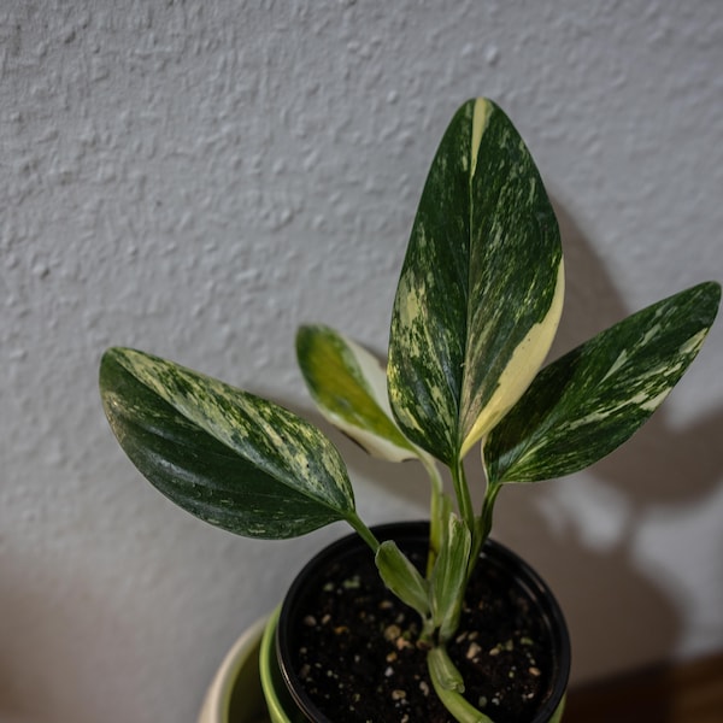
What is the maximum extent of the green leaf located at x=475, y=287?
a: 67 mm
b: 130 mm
b

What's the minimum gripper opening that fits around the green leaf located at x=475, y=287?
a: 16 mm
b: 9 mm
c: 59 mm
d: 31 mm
c

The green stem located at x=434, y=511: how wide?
5 mm

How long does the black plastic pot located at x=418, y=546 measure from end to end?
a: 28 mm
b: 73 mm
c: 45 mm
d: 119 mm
d

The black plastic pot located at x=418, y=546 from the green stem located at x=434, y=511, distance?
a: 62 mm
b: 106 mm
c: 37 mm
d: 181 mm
c

